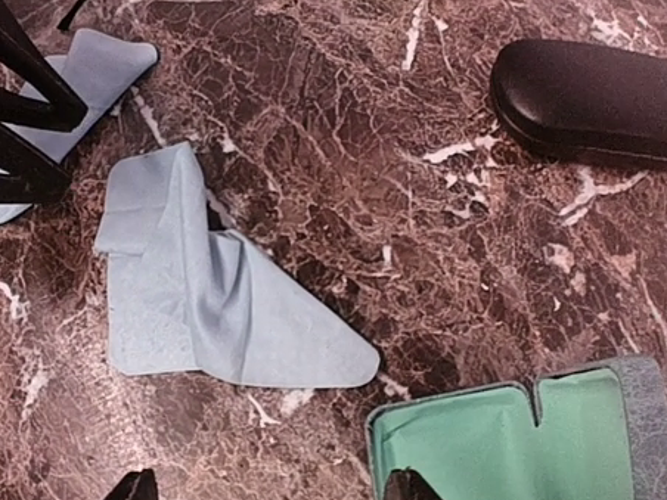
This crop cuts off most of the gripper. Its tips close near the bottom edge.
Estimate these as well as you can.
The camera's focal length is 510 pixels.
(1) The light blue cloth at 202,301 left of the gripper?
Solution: yes
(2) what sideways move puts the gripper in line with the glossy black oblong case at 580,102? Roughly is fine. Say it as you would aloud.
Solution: right: six inches
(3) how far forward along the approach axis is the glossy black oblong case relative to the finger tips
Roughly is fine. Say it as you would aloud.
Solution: six inches
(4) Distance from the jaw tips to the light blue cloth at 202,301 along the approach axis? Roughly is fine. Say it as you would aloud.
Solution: four inches
